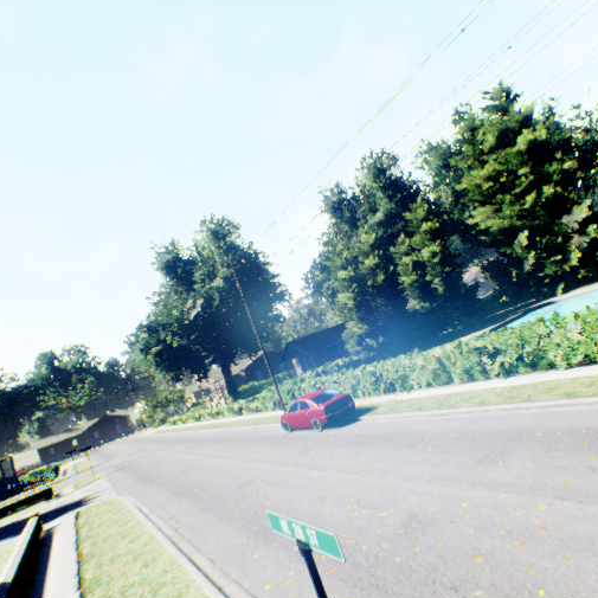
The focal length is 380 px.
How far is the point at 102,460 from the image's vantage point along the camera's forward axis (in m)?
46.3

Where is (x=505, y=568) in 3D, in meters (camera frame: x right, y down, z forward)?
(2.71, 3.56, 4.58)

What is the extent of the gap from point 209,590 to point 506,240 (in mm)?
47044

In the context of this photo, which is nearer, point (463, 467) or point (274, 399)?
point (463, 467)

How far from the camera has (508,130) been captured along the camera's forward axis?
43.0 meters

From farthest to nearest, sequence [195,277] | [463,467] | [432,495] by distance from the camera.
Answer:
[195,277] → [463,467] → [432,495]

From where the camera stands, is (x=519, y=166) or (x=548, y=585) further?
(x=519, y=166)

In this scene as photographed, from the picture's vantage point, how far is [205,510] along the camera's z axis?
38.3 feet

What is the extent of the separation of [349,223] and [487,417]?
4904cm

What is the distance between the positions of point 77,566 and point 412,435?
10.5 meters

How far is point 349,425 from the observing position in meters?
15.9

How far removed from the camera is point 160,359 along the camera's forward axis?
46885 mm

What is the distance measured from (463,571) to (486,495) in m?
2.02

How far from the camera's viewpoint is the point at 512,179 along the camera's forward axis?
142 feet

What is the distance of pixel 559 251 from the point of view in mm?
39912

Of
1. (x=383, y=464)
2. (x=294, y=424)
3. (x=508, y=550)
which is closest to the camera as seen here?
(x=508, y=550)

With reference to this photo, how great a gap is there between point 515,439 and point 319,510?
4868 millimetres

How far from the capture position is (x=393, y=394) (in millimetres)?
18537

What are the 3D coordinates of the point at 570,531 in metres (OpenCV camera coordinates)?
(3.74, 3.21, 4.80)

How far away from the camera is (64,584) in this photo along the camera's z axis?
964cm

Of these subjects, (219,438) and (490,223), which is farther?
(490,223)

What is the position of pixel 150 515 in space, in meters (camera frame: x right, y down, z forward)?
(-5.37, 7.95, 13.50)

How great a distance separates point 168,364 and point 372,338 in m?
25.8
